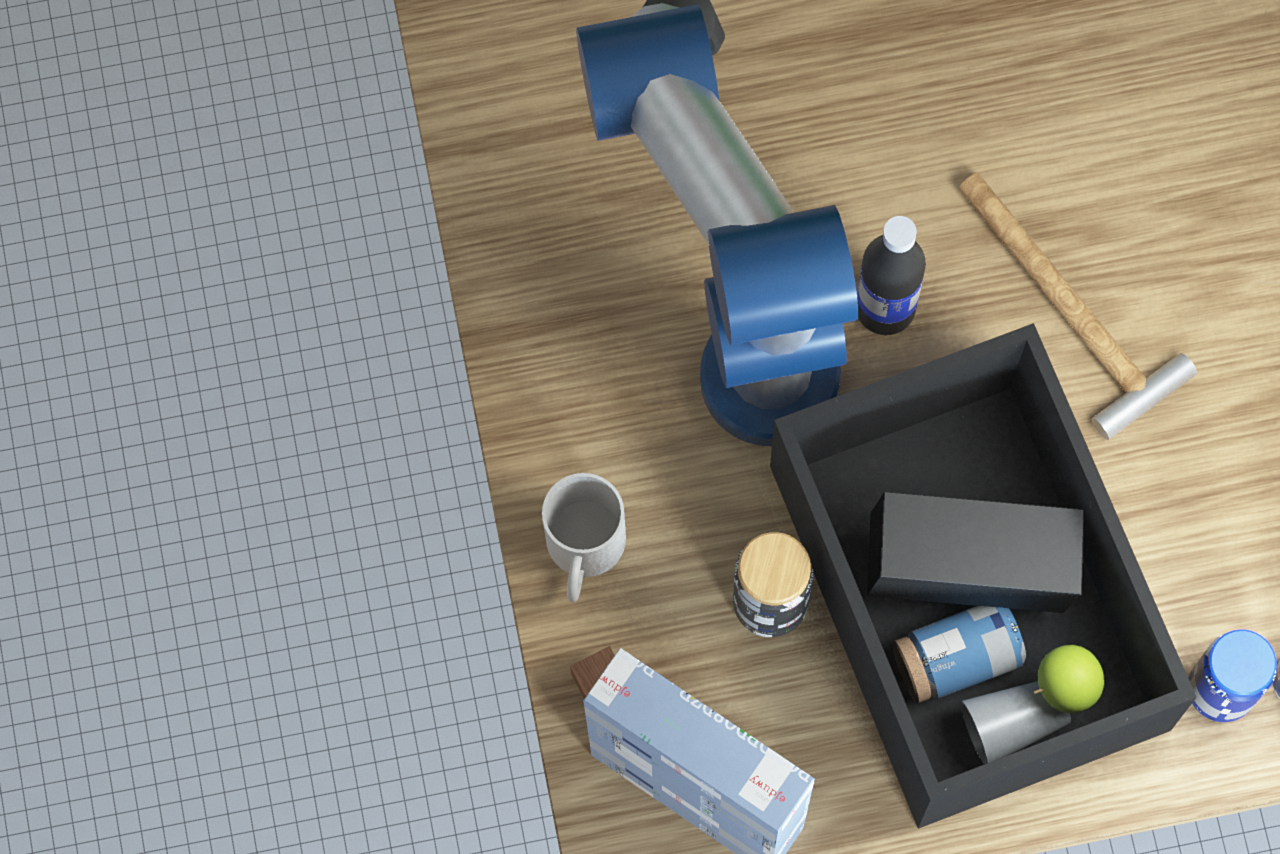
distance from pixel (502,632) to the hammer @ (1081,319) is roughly 3.6 feet
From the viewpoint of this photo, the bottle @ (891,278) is 10.6 feet away.
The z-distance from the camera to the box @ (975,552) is 10.4 feet.
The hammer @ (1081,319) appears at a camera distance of 11.0 feet.
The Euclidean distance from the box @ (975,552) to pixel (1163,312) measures 1.2 feet.
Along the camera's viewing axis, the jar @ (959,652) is 10.6 feet out.
